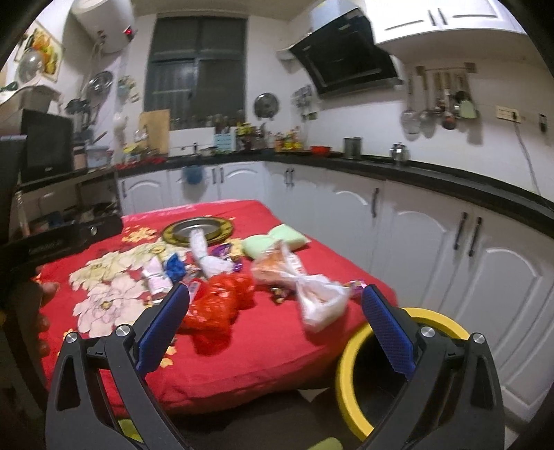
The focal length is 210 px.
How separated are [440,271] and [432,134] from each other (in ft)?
2.843

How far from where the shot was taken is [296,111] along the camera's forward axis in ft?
7.107

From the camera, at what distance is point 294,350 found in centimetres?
23.2

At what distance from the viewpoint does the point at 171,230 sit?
20.98 inches

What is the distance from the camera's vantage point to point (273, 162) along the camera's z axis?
166.7 cm

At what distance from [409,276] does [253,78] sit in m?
2.425

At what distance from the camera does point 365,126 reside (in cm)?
137.7

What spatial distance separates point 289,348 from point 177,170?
1.621 metres

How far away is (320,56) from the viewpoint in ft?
4.155

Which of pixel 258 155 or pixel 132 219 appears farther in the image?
pixel 258 155

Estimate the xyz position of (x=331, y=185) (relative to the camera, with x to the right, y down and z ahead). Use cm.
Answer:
(29.6, -22.2, 108.7)

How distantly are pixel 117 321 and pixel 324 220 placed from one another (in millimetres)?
1103

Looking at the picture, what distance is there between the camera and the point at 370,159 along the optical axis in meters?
1.325

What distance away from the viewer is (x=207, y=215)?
66.5 cm

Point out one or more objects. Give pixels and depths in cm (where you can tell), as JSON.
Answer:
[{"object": "bench", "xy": [277, 367], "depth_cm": 21.2}, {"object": "clear bag", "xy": [305, 287]}, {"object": "red plastic bag", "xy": [222, 305], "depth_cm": 24.9}, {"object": "yellow-rimmed bin", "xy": [346, 367], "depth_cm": 23.3}]

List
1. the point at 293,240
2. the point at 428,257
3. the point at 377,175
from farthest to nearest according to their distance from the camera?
the point at 377,175 > the point at 428,257 > the point at 293,240

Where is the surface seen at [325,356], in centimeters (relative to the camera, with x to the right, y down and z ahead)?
(6.6, 17.2, 24.1)

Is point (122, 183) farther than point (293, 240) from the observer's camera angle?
Yes
